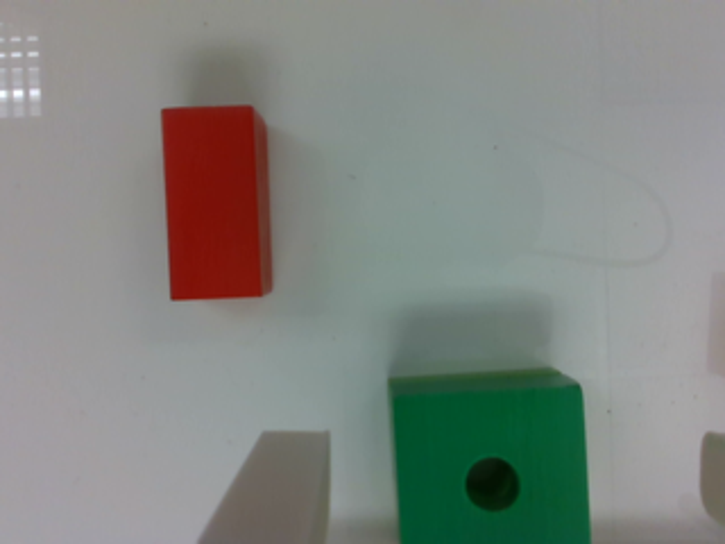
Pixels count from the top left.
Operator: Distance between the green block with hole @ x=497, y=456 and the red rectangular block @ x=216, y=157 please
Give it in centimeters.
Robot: 12.8 centimeters
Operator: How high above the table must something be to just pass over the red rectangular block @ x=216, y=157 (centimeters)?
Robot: 2.9 centimeters
